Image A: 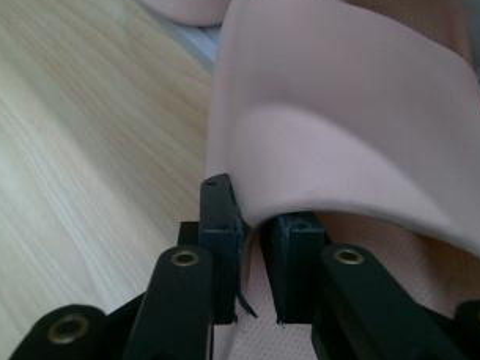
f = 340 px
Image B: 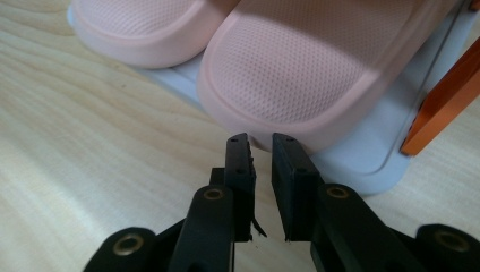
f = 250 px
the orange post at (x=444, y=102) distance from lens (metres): 0.107
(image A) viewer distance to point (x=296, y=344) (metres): 0.133
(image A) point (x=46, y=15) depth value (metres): 0.203
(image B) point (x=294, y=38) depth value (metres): 0.114
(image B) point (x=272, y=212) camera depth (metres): 0.131
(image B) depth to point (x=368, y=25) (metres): 0.114
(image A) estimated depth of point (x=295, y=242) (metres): 0.075
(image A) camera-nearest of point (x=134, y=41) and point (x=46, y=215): point (x=46, y=215)
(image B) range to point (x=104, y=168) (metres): 0.148
